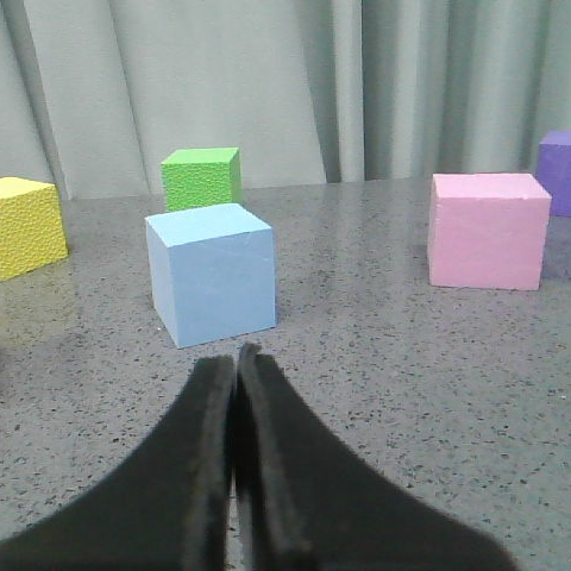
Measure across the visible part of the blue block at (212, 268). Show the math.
Physical span ≈ 8.0 cm
Edge pixels: (204, 208), (223, 338)
Apparent span = √((223 − 204)² + (338 − 208)²) = 131 px
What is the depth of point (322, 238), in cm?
47.4
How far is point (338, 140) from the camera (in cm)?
64.1
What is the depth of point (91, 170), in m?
0.62
